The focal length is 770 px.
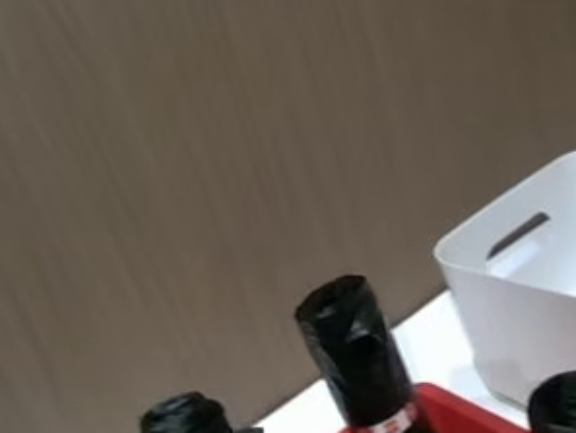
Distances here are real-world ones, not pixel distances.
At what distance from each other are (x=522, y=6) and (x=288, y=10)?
251 millimetres

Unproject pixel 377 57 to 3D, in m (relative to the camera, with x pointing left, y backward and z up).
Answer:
(-0.072, -0.607, 0.128)

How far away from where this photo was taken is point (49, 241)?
0.503 metres

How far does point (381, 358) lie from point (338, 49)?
28.4 centimetres

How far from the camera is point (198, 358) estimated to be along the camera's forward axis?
0.571m

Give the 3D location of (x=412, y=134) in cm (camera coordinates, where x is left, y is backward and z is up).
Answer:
(-10.6, -64.0, 6.9)

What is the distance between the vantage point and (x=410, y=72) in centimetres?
62.8

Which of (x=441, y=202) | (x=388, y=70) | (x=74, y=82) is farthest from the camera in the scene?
(x=441, y=202)

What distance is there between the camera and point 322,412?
0.591 m

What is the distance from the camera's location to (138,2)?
0.505 m

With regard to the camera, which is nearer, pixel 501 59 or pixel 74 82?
pixel 74 82

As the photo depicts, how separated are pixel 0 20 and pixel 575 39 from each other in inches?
20.56

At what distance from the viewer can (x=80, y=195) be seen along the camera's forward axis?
0.508 m

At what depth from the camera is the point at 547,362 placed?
456 mm

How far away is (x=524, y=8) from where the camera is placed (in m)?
0.683

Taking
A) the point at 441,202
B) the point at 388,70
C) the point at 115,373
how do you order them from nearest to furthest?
the point at 115,373, the point at 388,70, the point at 441,202

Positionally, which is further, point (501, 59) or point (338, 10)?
point (501, 59)

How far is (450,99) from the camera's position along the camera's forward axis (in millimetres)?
656

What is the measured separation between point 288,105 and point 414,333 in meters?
0.223

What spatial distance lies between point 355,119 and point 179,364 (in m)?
0.228

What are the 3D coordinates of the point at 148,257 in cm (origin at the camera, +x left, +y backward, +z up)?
(9.3, -53.8, -2.7)

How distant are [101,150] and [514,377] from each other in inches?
12.07

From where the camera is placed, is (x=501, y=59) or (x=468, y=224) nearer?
(x=468, y=224)
